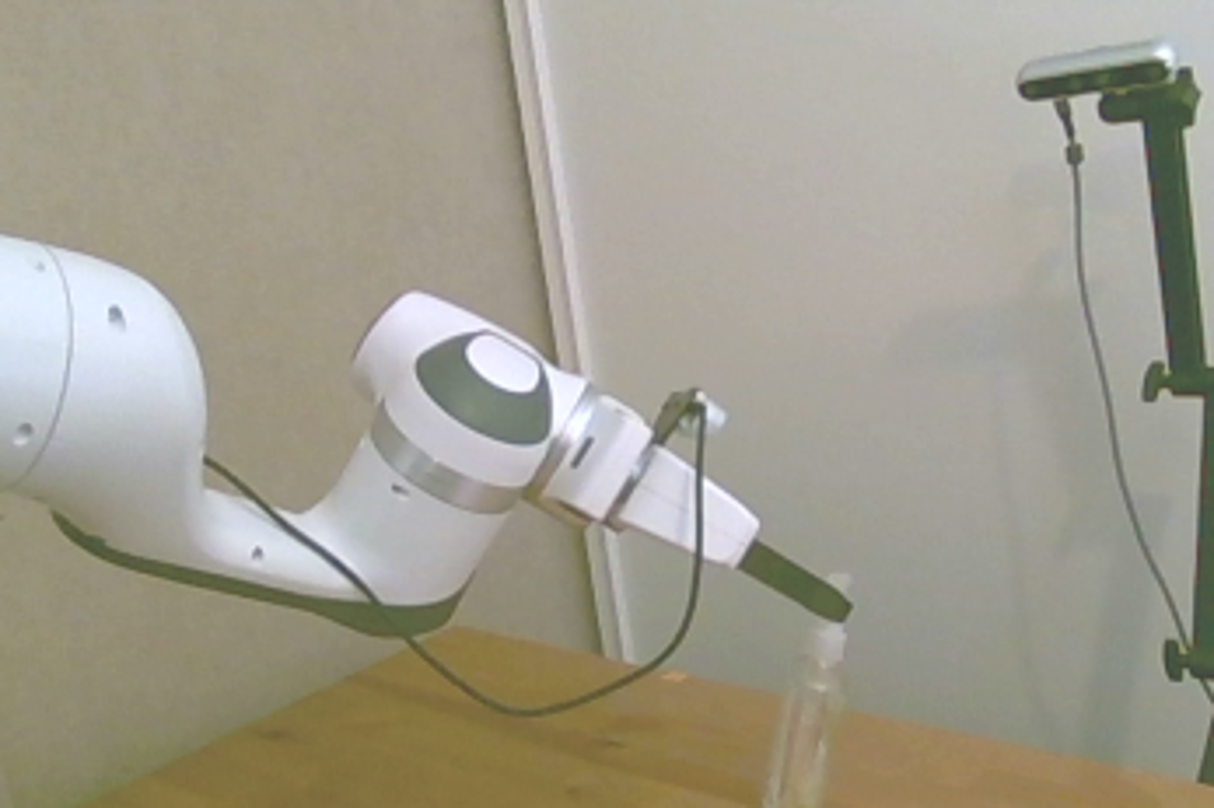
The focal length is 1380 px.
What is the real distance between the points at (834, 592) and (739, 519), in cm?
13.2
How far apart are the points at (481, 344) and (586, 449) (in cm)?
9.3
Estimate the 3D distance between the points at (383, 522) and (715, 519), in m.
0.19
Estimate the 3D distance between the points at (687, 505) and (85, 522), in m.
0.32
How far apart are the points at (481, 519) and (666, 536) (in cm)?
10.7
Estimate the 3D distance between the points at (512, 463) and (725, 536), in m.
0.13
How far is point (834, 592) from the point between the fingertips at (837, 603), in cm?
1.3
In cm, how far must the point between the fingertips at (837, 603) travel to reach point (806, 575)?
3.5
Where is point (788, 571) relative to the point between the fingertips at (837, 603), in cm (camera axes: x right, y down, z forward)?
-3.4, -2.2, -2.1
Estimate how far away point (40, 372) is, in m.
0.55
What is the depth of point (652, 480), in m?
0.80
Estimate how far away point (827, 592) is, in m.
0.90
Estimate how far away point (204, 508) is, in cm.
66.7
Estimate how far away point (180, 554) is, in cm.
67.6
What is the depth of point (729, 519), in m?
0.80
